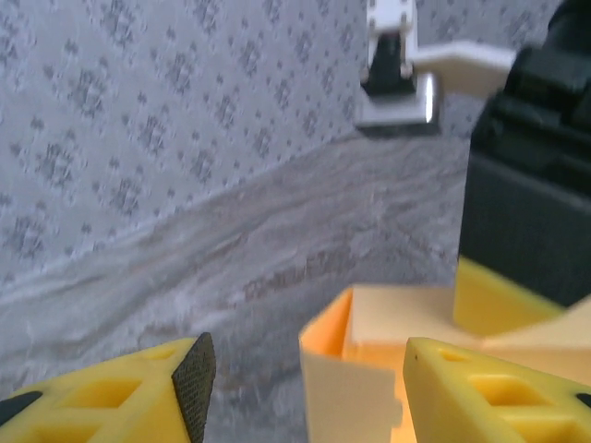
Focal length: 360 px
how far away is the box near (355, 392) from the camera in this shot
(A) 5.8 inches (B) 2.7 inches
(A) 5.8 inches
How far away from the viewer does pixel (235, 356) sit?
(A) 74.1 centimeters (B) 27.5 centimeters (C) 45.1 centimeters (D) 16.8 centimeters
(B) 27.5 centimeters
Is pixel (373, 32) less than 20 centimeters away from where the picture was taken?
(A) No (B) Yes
(B) Yes
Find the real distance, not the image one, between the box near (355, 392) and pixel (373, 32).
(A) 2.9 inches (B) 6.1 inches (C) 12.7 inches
(B) 6.1 inches
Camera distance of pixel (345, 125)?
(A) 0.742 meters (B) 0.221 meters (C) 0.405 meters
(A) 0.742 meters
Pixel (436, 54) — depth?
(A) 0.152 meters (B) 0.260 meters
(A) 0.152 meters
